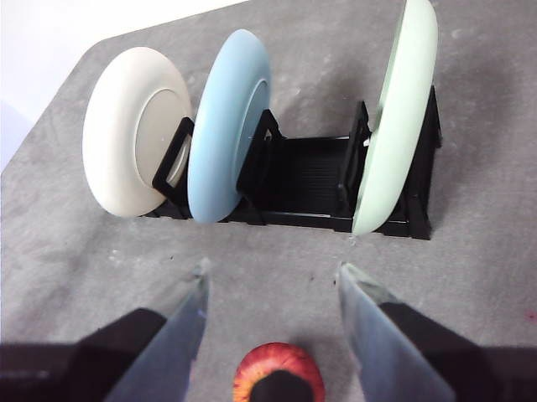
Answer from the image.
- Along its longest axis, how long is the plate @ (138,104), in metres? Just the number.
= 0.181
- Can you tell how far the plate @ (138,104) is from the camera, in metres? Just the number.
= 0.392
